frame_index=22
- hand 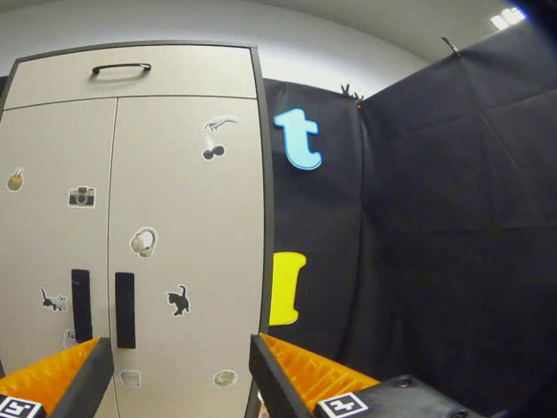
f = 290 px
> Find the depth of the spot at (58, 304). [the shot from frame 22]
0.335 m
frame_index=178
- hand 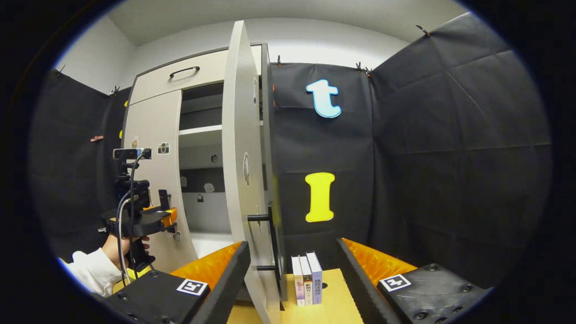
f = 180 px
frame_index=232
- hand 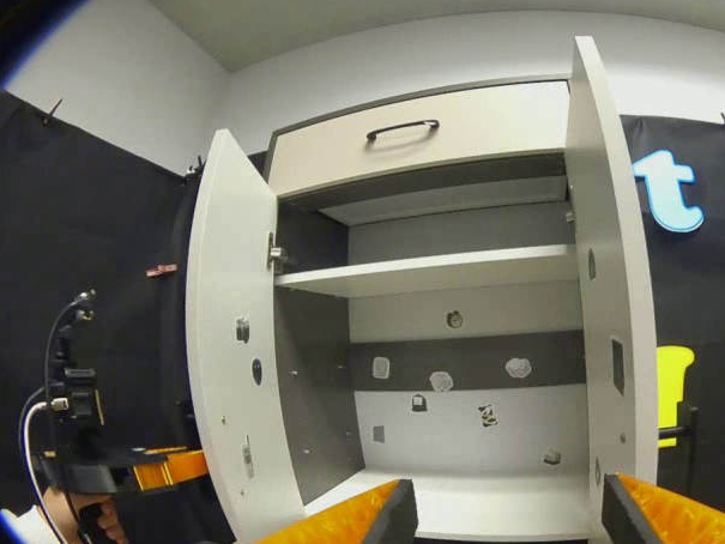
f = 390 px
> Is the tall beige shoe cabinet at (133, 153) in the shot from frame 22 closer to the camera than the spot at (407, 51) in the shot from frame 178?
yes
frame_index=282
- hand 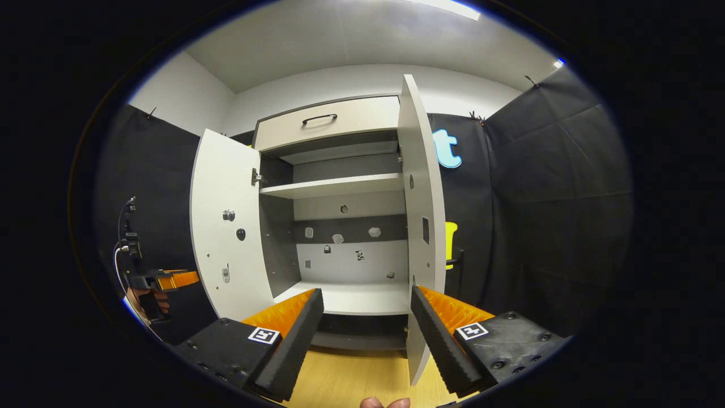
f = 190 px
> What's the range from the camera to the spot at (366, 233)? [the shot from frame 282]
0.809 m
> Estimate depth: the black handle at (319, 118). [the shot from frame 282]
0.517 m
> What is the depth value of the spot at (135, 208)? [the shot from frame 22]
0.400 m
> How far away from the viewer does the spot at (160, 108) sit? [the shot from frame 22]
0.438 m
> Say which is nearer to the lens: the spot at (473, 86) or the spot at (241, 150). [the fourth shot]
the spot at (241, 150)
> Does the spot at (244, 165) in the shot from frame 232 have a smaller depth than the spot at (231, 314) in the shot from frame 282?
no
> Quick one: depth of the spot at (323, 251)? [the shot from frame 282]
0.817 m
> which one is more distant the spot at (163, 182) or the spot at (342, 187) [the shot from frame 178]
the spot at (342, 187)
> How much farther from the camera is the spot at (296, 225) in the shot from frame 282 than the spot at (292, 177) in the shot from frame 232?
0.187 m
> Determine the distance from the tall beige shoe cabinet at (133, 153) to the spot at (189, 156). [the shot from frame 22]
0.094 m
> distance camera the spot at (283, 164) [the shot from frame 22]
1.059 m
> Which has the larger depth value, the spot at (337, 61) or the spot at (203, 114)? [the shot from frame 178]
the spot at (337, 61)
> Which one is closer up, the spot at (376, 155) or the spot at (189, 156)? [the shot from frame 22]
the spot at (189, 156)
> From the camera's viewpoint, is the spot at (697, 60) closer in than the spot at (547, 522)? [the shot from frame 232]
no
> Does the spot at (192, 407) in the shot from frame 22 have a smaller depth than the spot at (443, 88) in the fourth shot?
yes
